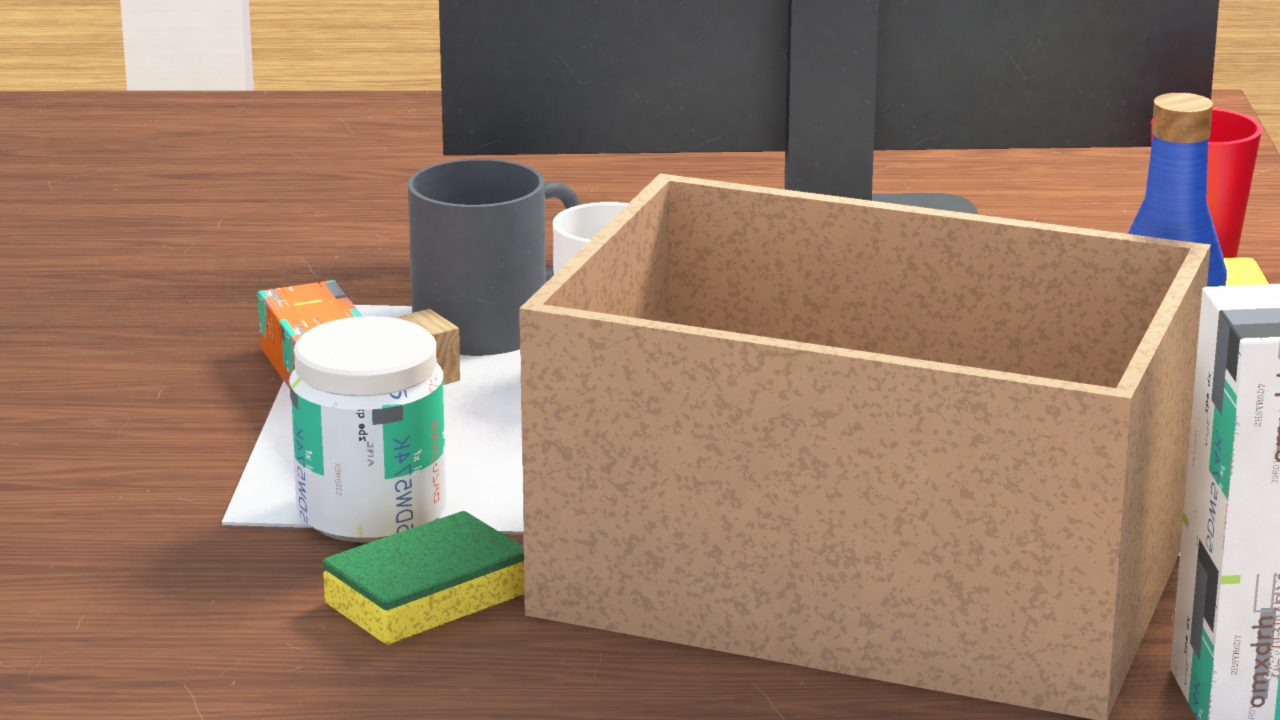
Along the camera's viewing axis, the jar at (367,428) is 1.53 m out.
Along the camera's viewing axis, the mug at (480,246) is 1.76 m out.
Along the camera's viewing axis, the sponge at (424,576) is 1.48 m out.
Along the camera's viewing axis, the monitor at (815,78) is 1.87 m out.
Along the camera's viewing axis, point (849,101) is 1.87 m out.
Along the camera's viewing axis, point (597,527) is 1.46 m out.
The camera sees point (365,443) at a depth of 1.54 m.
